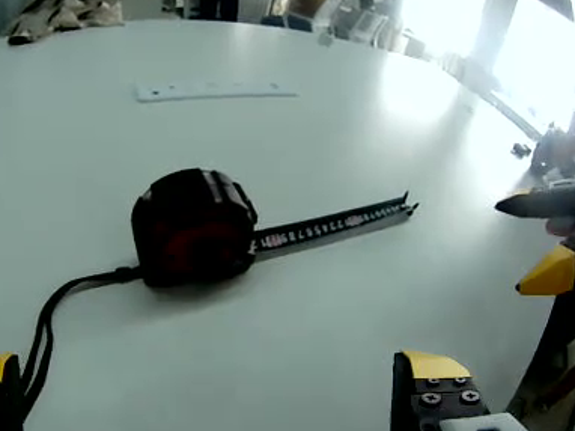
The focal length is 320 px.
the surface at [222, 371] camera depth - 196 millimetres
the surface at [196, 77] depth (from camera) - 514 millimetres
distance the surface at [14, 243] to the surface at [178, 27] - 819 millimetres
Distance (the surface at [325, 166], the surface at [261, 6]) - 3440 millimetres
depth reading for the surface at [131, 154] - 321 millimetres
